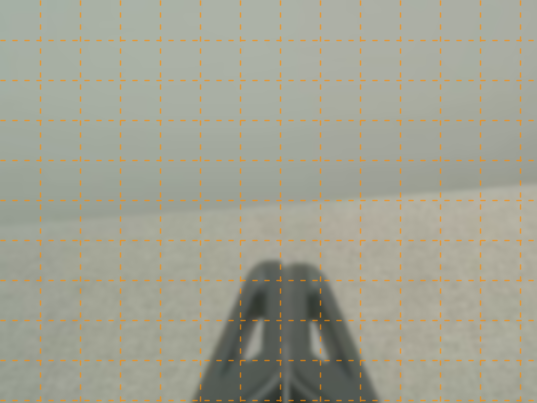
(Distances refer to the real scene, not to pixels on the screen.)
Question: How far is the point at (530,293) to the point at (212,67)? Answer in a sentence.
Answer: They're about 0.421 m apart.

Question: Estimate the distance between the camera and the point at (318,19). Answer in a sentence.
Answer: The camera is 0.607 m from the point at (318,19).

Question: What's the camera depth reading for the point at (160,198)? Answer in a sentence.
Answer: The depth is 0.742 m.

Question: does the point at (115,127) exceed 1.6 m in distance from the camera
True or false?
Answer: False

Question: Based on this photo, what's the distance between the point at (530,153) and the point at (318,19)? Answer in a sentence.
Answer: It comes to 0.255 m.

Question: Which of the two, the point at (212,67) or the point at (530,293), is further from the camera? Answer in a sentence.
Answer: The point at (212,67) is farther.

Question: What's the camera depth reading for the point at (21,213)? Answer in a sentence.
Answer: I'd estimate 0.792 m.

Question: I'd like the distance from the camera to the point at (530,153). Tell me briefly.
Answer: Roughly 0.637 m.

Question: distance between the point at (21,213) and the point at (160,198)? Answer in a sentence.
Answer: That's roughly 0.195 m.

